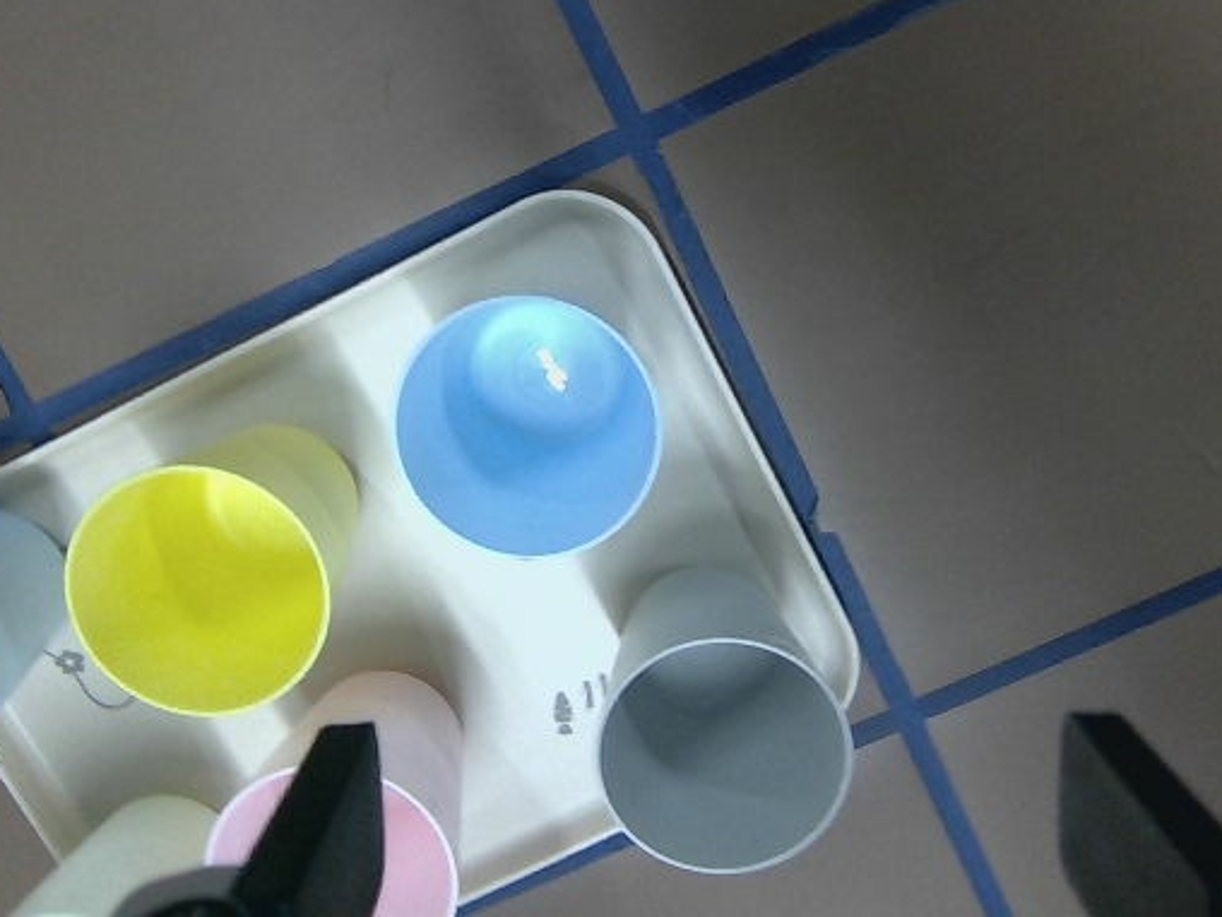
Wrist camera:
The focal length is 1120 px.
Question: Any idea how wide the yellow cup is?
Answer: 8.6cm

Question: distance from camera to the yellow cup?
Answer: 36.9cm

